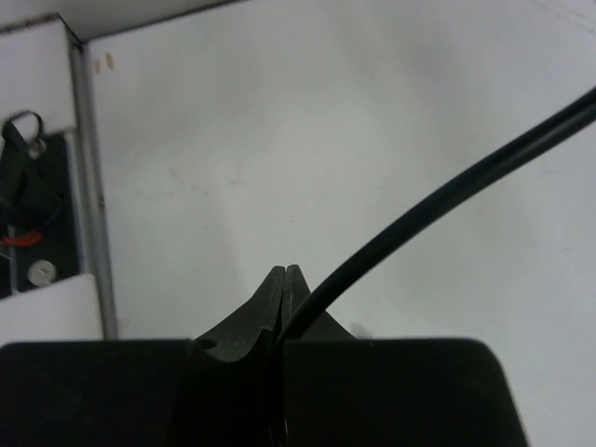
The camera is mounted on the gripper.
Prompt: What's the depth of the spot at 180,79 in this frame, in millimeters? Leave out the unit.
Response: 497

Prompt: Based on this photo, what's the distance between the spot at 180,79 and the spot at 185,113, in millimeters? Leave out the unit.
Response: 56

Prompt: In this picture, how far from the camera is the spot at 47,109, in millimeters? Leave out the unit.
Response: 490

